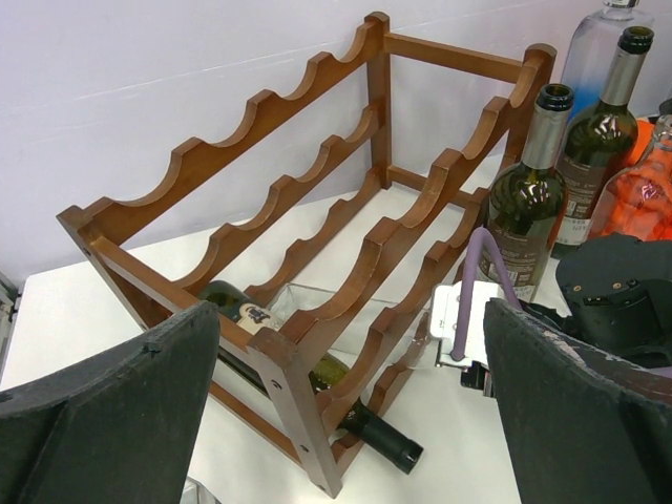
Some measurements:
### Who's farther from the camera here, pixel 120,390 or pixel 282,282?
Pixel 282,282.

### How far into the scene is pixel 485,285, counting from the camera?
About 12.4 inches.

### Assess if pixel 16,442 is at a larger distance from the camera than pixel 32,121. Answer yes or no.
No.

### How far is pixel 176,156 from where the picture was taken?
About 15.9 inches.

